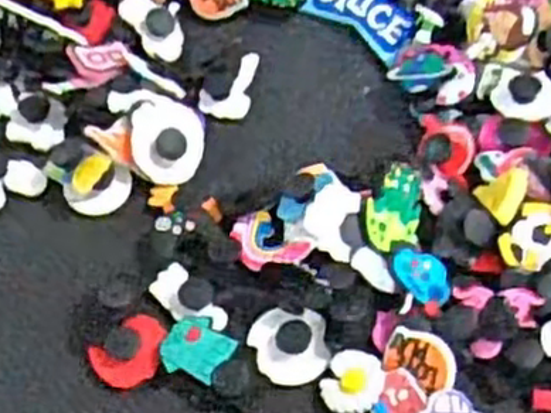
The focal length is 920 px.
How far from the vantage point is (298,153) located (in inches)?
13.88

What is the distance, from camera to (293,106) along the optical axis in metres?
0.367

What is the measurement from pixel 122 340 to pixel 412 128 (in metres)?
0.136

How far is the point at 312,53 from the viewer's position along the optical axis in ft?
1.242

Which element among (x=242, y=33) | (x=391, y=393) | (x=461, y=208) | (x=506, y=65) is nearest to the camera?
(x=391, y=393)

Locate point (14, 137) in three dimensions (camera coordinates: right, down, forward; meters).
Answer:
(-0.101, -0.027, 0.358)

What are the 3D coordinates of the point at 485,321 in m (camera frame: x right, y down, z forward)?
(0.065, 0.036, 0.287)

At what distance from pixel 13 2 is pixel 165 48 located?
0.064 meters

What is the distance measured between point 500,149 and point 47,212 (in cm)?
16.8

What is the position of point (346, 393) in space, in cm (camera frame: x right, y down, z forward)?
(2.2, 5.8, 28.5)

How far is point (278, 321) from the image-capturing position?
0.302m

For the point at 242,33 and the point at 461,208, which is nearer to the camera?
the point at 461,208

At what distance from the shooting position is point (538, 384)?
0.286 m

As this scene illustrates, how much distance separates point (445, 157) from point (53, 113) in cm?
15.2

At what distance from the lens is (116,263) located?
327 millimetres

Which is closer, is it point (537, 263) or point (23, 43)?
point (537, 263)

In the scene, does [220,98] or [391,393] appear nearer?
[391,393]

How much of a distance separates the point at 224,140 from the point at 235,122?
0.41 inches

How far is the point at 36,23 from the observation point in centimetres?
37.6

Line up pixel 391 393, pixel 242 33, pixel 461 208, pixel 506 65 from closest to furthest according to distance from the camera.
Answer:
pixel 391 393, pixel 461 208, pixel 506 65, pixel 242 33

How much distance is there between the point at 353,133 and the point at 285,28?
0.198 feet

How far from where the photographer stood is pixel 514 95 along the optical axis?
0.337 meters

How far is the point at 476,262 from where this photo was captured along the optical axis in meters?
0.314
